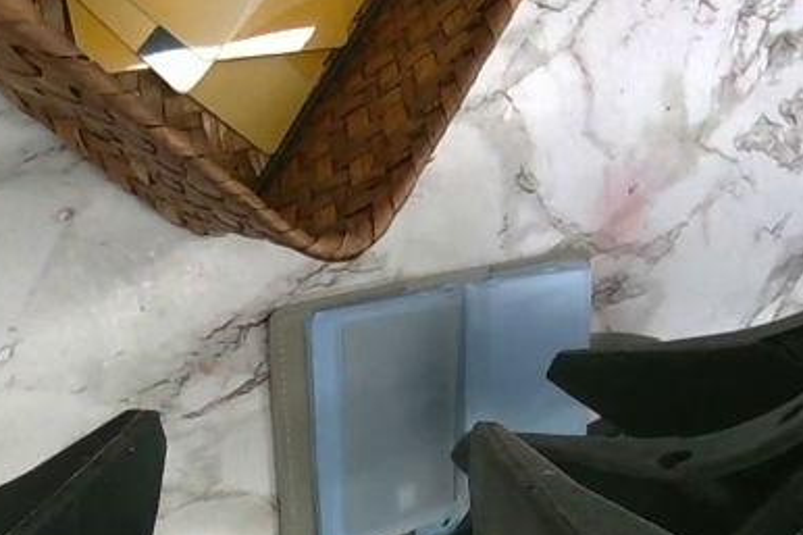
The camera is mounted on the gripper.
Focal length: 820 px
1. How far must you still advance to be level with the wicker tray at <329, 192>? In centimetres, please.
9.5 centimetres
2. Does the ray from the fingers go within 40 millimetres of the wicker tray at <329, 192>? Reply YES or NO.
YES
